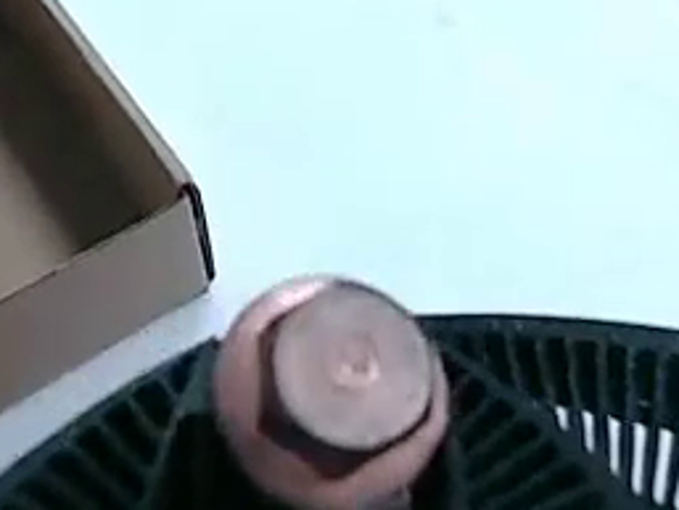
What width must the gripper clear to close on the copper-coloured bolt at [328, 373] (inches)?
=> The copper-coloured bolt at [328, 373]: about 0.8in.
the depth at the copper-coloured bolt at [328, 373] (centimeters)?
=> Looks like 10.9cm.
